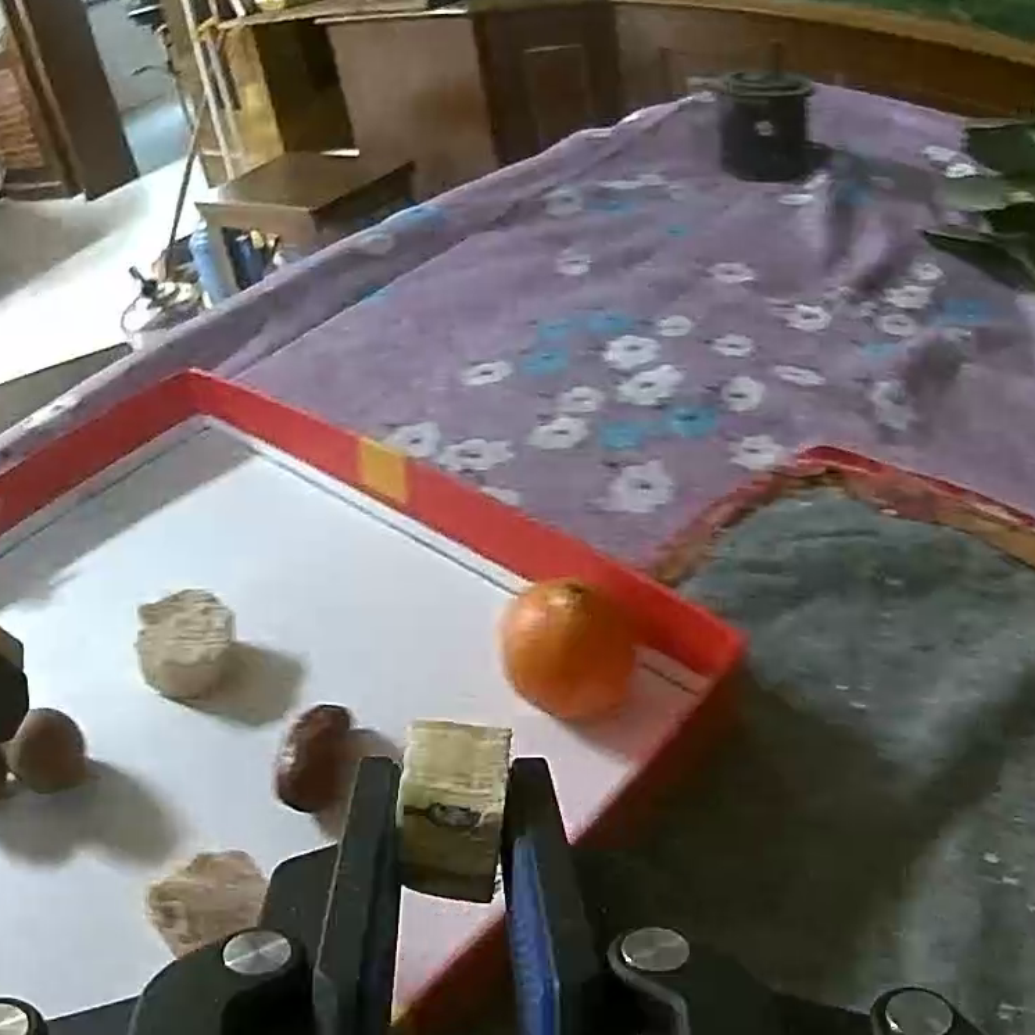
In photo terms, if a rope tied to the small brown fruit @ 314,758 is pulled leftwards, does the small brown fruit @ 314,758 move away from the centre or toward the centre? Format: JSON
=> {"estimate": "away from the centre"}
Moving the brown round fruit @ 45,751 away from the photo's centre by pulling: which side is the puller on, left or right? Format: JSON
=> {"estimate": "left"}
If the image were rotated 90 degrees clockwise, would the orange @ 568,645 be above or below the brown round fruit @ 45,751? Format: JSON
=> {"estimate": "below"}
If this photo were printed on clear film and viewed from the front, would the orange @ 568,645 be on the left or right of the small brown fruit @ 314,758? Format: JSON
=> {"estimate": "right"}
